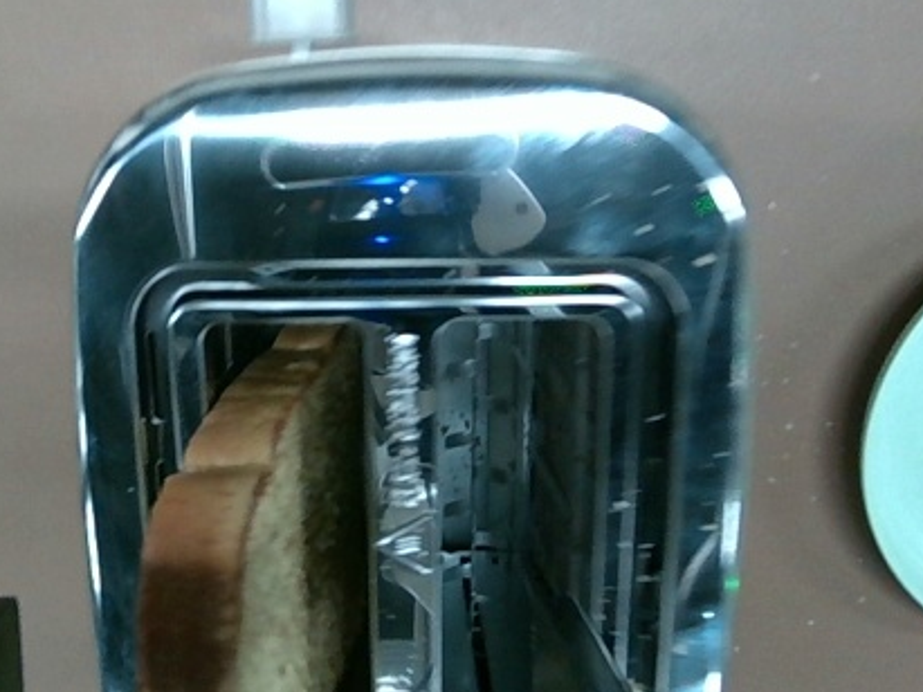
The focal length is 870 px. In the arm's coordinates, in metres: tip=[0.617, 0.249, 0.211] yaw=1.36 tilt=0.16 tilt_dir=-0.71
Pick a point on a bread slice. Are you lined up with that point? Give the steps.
Bread slice: pixel (254, 585)
Where the gripper would land: (298, 539)
Offset right in the picture: about -0.006 m
Offset up in the picture: about 0.003 m
Picture right, in the arm's axes = (cos(yaw), sin(yaw)) = (cos(1.36), sin(1.36)) = (0.209, 0.978)
Picture up, in the arm's axes = (-sin(yaw), cos(yaw)) = (-0.978, 0.209)
Move = offset right * picture right + offset up * picture up = -0.006 * (0.209, 0.978) + 0.003 * (-0.978, 0.209) = (-0.004, -0.005) m
Goal = tip + move = (0.617, 0.249) + (-0.004, -0.005) = (0.613, 0.244) m
Length of the move = sqrt((-0.004)^2 + (-0.005)^2) = 0.006 m
Lined up (within 0.02 m)? 0.006 < 0.02, so yes
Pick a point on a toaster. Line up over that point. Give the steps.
Toaster: pixel (519, 221)
Where the gripper would land: (298, 539)
Offset right in the picture: about 0.048 m
Offset up in the picture: about 0.069 m
Picture right, in the arm's axes = (cos(yaw), sin(yaw)) = (cos(1.36), sin(1.36)) = (0.209, 0.978)
Picture up, in the arm's axes = (-sin(yaw), cos(yaw)) = (-0.978, 0.209)
Move = offset right * picture right + offset up * picture up = 0.048 * (0.209, 0.978) + 0.069 * (-0.978, 0.209) = (-0.057, 0.061) m
Goal = tip + move = (0.617, 0.249) + (-0.057, 0.061) = (0.560, 0.310) m
Length of the move = sqrt((-0.057)^2 + 0.061^2) = 0.083 m
Lined up already (within 0.02 m)? 0.083 >= 0.02, so no
